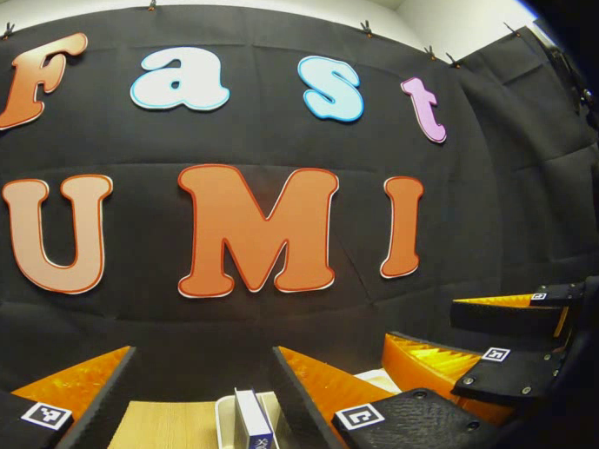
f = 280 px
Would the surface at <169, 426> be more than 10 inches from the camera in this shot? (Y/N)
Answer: Y
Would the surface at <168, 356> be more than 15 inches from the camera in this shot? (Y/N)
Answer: Y
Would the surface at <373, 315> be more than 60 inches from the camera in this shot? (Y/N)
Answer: N
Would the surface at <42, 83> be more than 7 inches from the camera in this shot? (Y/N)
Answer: Y
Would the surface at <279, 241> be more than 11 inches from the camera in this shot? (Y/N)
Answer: Y
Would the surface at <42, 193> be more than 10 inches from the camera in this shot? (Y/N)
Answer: Y
